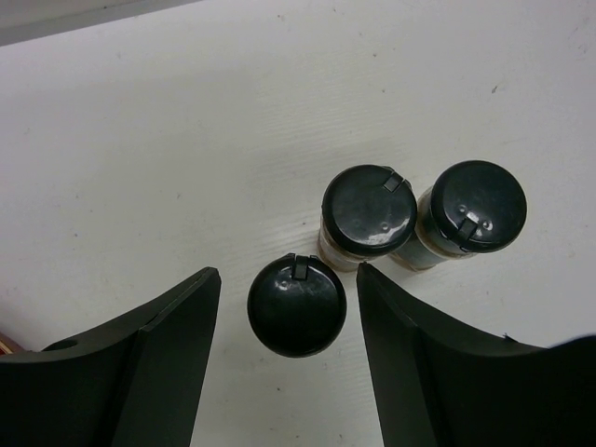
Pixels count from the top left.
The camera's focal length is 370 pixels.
Q: Distance from camera to pixel 359,416: does it exceed 0.4 m?
A: No.
Q: Could you estimate how far pixel 377,433 is from the camera in metres?
A: 0.232
Q: How far does pixel 66,198 lie from the point of view of this shot in metres?
A: 0.267
Q: Relative to the camera, is pixel 136,414 nearer than pixel 455,62?
A: Yes.
Q: depth of pixel 284,261
Give it in metres.
A: 0.153
Q: What's the distance to pixel 23,303 from the camera position in metres?
A: 0.251
Q: What is the direct line distance between pixel 23,303 and pixel 359,416 in metres?
A: 0.241
